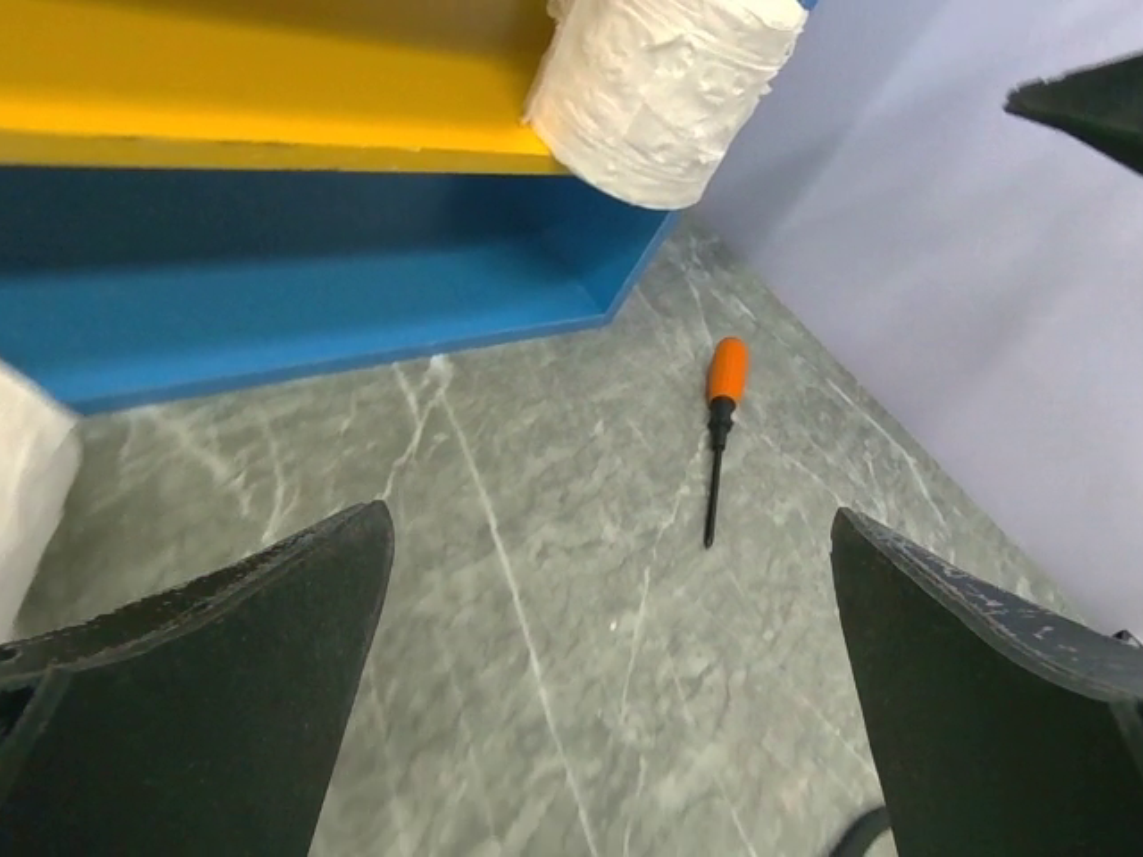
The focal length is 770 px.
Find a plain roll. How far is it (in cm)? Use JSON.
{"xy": [659, 66], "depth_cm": 33.3}
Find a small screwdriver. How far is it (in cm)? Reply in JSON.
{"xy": [727, 366], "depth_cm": 56.3}
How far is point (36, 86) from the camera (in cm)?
24.3
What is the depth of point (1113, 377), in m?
0.583
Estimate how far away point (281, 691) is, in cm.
10.4
